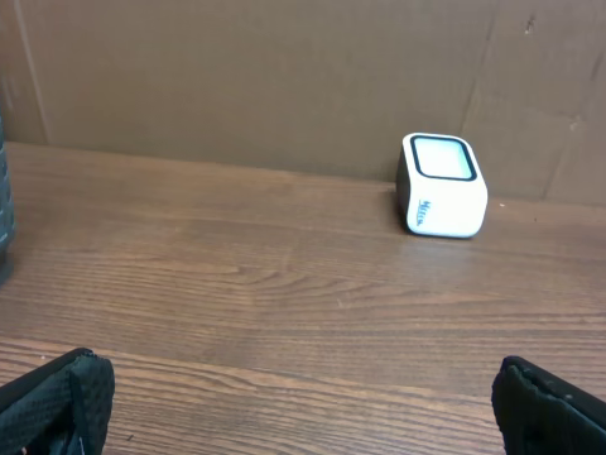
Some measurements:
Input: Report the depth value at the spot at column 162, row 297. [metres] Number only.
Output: 0.36
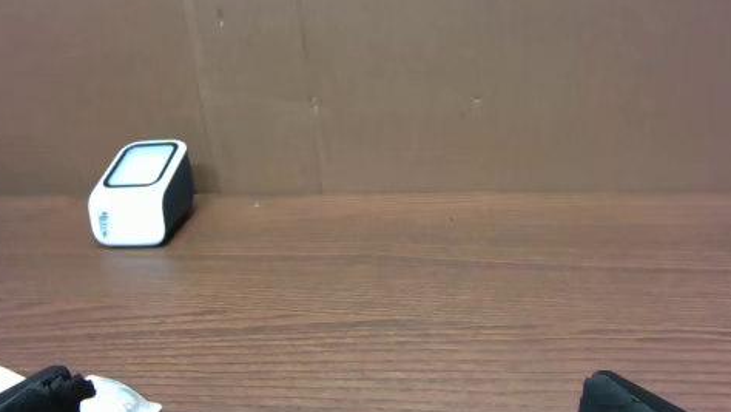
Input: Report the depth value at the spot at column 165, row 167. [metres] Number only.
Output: 0.57
